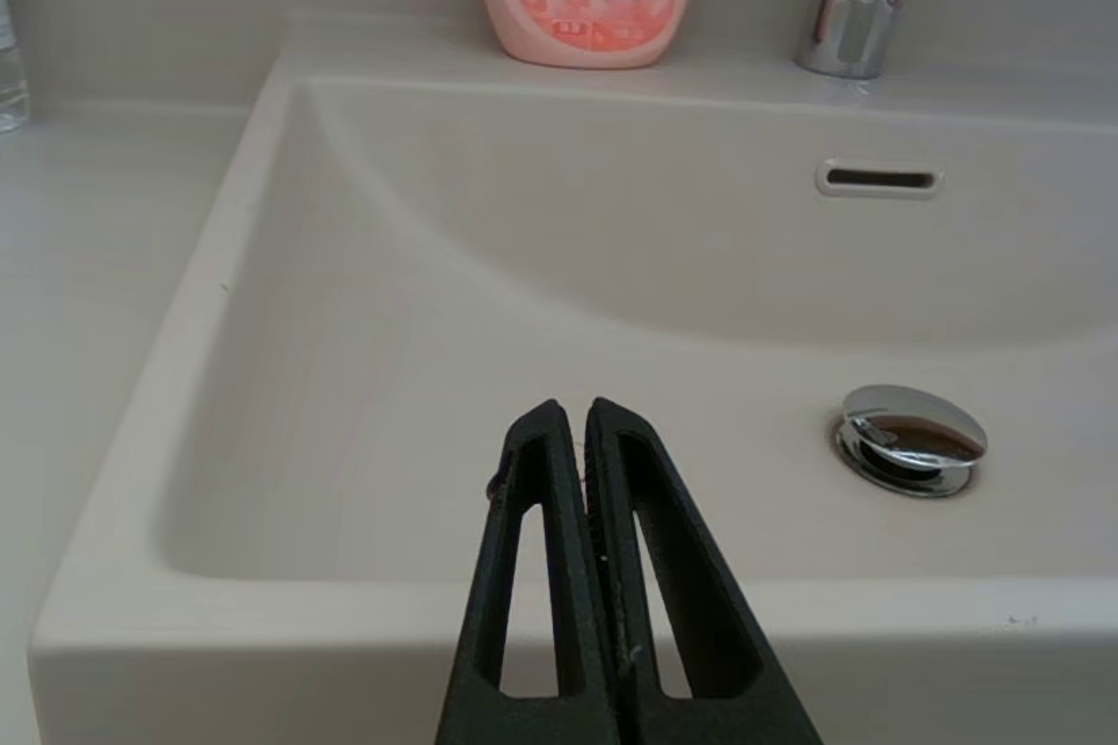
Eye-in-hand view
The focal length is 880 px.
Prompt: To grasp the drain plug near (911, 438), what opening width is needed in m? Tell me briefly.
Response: roughly 0.064 m

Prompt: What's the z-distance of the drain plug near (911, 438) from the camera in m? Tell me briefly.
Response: I'd say 0.397 m.

